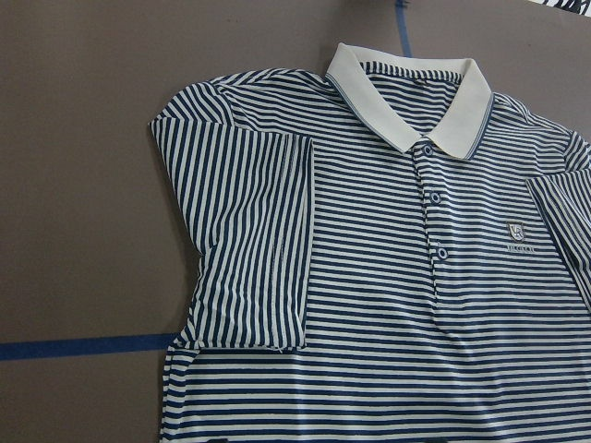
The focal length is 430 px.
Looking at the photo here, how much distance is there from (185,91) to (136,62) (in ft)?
0.16

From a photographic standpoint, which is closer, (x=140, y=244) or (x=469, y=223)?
(x=140, y=244)

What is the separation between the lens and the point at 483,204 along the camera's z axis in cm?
40.5

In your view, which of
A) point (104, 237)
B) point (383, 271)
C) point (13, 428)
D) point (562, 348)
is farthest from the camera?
point (562, 348)

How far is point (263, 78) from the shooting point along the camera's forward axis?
374mm

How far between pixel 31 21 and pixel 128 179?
0.487 feet

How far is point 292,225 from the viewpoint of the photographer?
0.34 m

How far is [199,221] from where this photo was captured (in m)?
0.31

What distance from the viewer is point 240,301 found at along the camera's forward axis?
0.29 meters

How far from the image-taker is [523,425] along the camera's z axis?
34.0cm

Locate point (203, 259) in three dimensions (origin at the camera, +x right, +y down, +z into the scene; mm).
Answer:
(-64, 25, 298)

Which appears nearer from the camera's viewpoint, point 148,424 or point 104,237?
point 148,424

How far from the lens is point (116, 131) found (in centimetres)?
31.9

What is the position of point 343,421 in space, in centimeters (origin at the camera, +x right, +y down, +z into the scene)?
(3.3, 13.6, 29.5)

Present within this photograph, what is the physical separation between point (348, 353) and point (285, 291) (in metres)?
0.07

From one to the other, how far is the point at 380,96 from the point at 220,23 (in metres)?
0.16

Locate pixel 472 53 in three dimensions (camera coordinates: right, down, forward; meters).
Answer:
(0.200, -0.194, 0.486)

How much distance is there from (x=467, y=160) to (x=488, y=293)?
12.6 centimetres

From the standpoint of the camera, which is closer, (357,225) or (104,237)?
(104,237)

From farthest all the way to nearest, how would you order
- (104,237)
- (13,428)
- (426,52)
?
1. (426,52)
2. (104,237)
3. (13,428)

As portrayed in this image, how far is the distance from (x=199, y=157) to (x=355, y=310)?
16.6cm

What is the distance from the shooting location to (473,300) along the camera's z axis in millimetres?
363

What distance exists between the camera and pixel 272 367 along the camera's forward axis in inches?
11.52
